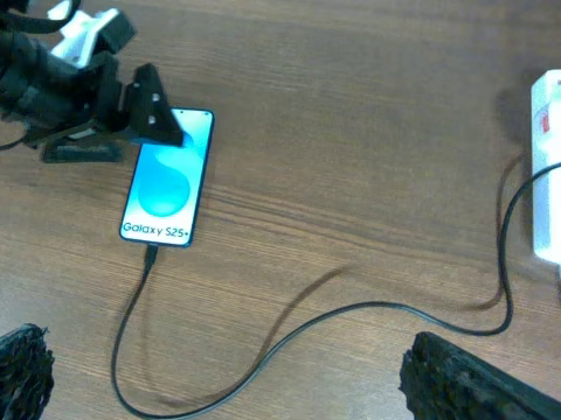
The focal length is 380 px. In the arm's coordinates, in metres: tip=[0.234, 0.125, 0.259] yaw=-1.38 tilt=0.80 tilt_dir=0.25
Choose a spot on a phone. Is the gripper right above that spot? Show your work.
Phone: pixel (161, 204)
Going straight down, the gripper lands at: (248, 353)
Error right in the image ≈ -0.088 m
Error up in the image ≈ 0.143 m
Image right, in the arm's axes = (cos(yaw), sin(yaw)) = (cos(-1.38), sin(-1.38)) = (0.190, -0.982)
Image up, in the arm's axes = (-sin(yaw), cos(yaw)) = (0.982, 0.190)
Move = error right × image right + error up × image up = -0.088 × (0.190, -0.982) + 0.143 × (0.982, 0.190) = (0.124, 0.114) m
Goal = tip + move = (0.234, 0.125) + (0.124, 0.114) = (0.358, 0.239) m
Length of the move = √(0.124² + 0.114²) = 0.168 m
Lined up (within 0.02 m)? 0.168 ≥ 0.02, so no
